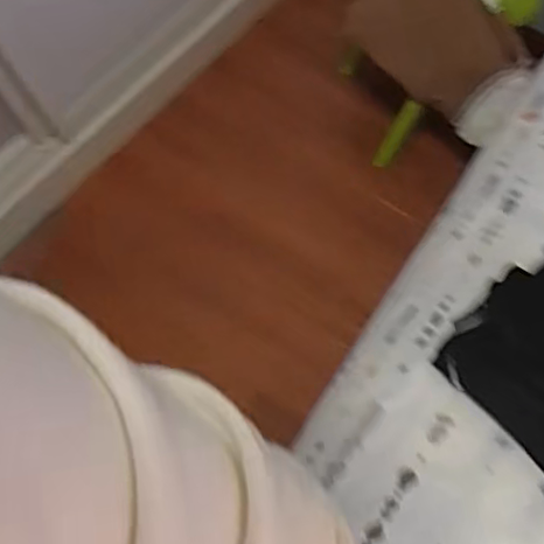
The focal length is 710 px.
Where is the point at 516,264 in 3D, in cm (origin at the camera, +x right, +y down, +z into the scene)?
(27.9, -0.8, 77.6)

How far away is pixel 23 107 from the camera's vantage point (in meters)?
1.432

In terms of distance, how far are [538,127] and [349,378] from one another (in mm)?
401

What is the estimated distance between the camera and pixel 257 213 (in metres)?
1.500

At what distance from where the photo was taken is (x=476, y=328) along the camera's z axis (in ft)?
2.341

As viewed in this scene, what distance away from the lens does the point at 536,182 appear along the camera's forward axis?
32.65 inches

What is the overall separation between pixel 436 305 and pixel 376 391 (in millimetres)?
120

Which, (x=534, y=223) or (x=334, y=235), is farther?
(x=334, y=235)

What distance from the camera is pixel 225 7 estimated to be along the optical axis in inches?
64.26

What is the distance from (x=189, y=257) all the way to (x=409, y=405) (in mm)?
845

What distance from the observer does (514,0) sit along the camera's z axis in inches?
49.07

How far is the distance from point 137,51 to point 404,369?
1.040 meters

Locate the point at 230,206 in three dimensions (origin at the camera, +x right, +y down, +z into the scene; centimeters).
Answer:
(-7.7, -14.1, 150.8)

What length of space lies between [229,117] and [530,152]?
82.3cm

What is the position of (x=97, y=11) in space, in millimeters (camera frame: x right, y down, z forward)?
(-316, -491, 1373)

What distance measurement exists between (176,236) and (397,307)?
30.07 inches

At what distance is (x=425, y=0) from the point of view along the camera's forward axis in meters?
1.344

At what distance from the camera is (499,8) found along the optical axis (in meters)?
1.275

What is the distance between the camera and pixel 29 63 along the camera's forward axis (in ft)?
4.371
